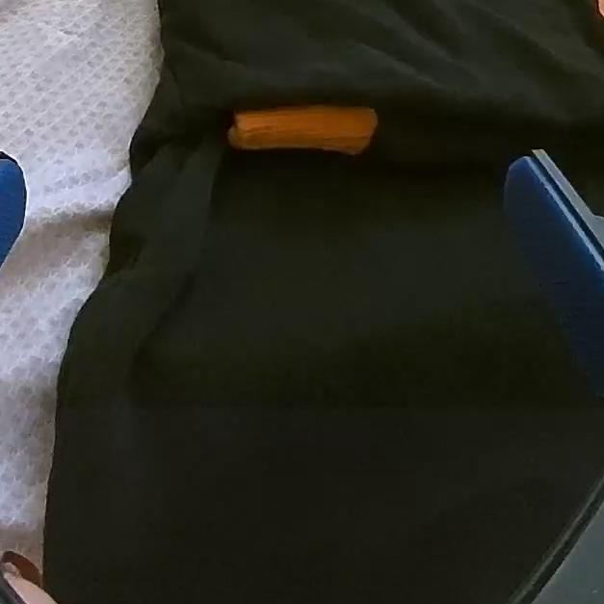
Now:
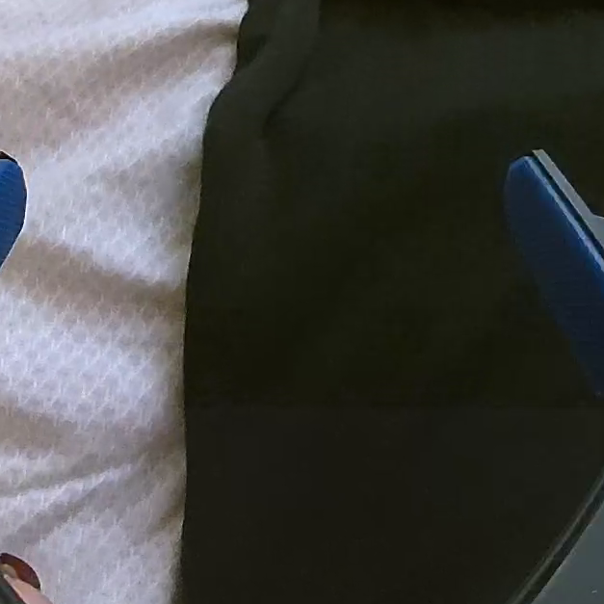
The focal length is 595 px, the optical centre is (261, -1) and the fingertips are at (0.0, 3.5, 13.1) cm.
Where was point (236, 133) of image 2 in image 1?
[96, 381]
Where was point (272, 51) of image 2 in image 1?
[146, 262]
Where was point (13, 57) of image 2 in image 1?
out of view
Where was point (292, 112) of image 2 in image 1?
[167, 351]
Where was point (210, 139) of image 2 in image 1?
[65, 380]
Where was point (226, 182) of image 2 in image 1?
[84, 443]
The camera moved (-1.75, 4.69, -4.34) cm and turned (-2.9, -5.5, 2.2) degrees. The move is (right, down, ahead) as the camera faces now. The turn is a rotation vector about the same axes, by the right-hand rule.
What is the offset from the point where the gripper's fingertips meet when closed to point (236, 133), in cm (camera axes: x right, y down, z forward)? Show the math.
Match in image 1: (96, 381)
Lens distortion: too large to triangulate
Depth by eye ≈ 16.7 cm
Right of the camera = (x - centre x) * depth / focal length = (236 - 261) * 16.7 / 595 = -0.7 cm
Down from the camera = (y - centre y) * depth / focal length = (133 - (-1)) * 16.7 / 595 = 3.8 cm
From the fingertips = (right, down, depth) - fingertips = (-0.7, 3.8, 16.7) - (0.0, 3.5, 13.1) = (-0.7, 0.3, 3.6) cm
Between the fingers? no
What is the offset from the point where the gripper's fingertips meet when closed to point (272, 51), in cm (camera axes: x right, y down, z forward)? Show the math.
Match in image 1: (146, 262)
Lens distortion: too large to triangulate
Depth by eye ≈ 19.4 cm
Right of the camera = (x - centre x) * depth / focal length = (272 - 261) * 19.4 / 595 = 0.4 cm
Down from the camera = (y - centre y) * depth / focal length = (51 - (-1)) * 19.4 / 595 = 1.7 cm
From the fingertips = (right, down, depth) - fingertips = (0.4, 1.7, 19.4) - (0.0, 3.5, 13.1) = (0.4, -1.8, 6.3) cm
Between the fingers? no
